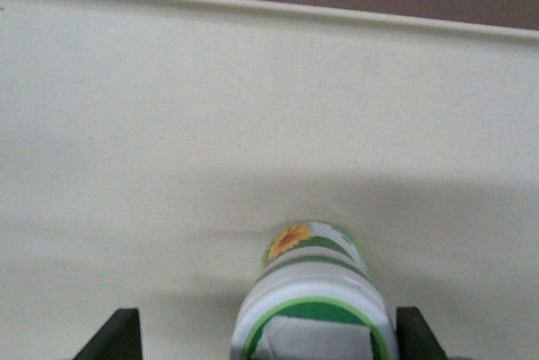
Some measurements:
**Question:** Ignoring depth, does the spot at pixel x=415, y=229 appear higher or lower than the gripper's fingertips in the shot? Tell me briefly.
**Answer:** In the shot, the spot at pixel x=415, y=229 appears higher than the gripper's fingertips.

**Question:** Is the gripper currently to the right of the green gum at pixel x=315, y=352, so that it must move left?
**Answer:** No.

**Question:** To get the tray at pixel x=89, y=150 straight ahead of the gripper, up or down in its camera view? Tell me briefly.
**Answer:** Should be up.

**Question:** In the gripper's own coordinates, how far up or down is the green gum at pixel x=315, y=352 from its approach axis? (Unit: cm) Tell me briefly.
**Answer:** A correction of 0.4 centimeters down.

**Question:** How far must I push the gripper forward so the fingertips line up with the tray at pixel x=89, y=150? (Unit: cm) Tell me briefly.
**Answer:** Roughly 6.3 centimeters ahead of the tips.

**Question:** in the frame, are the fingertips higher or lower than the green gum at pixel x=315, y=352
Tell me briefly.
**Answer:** The fingertips are higher in the frame.

